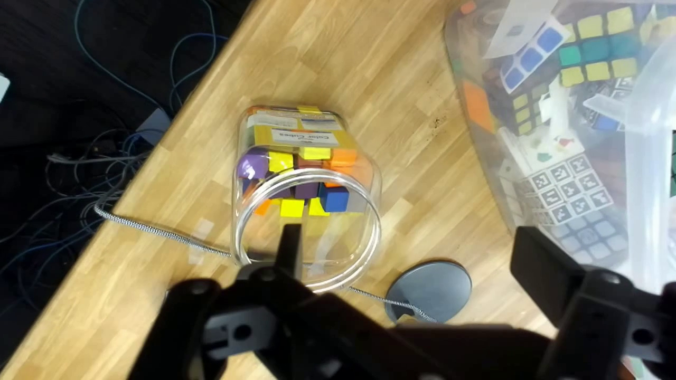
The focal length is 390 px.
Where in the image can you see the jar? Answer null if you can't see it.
column 309, row 153
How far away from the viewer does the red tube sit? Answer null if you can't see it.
null
